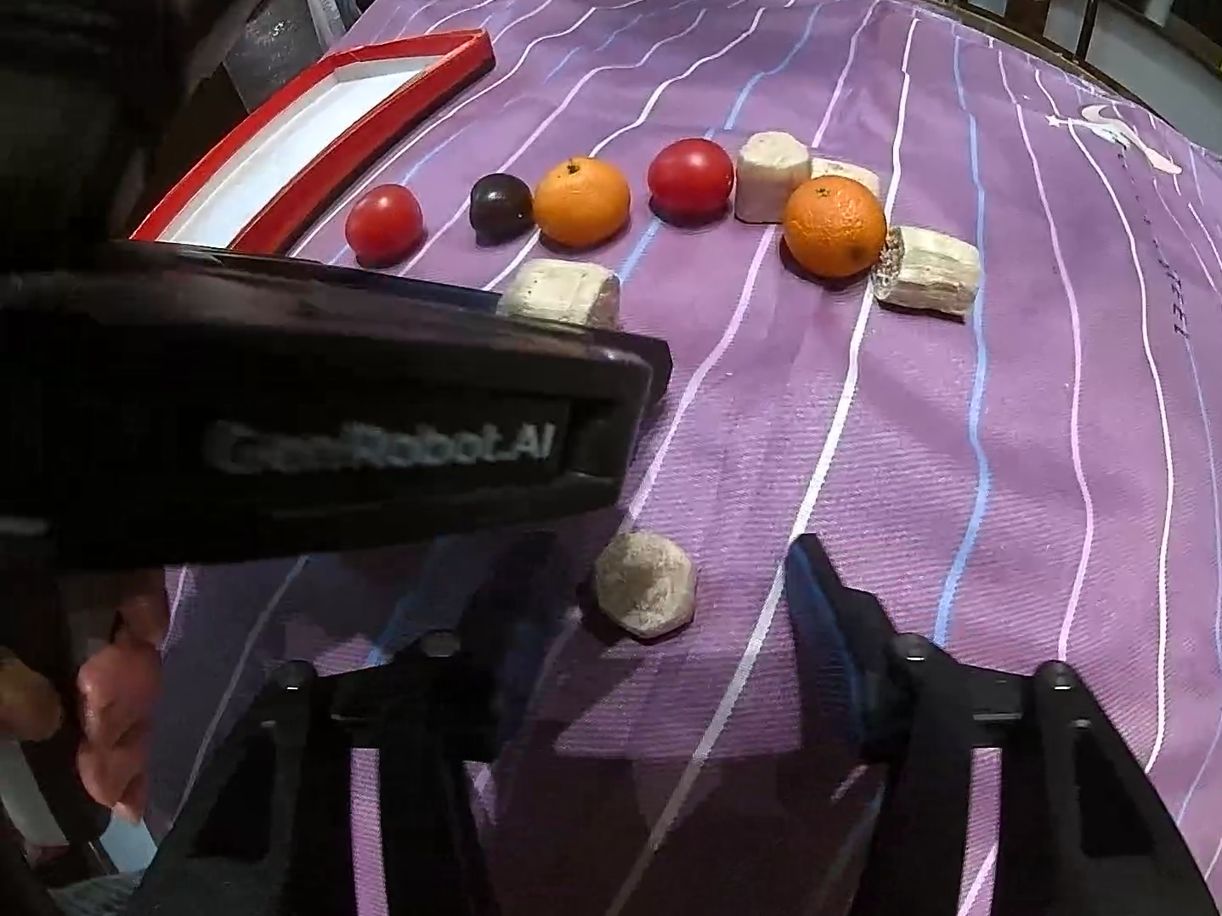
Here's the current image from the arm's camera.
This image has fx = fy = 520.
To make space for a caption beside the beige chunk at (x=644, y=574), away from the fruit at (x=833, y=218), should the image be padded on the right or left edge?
left

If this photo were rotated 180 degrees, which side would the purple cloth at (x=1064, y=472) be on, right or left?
left

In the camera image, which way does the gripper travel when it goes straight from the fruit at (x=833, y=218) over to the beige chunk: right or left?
left

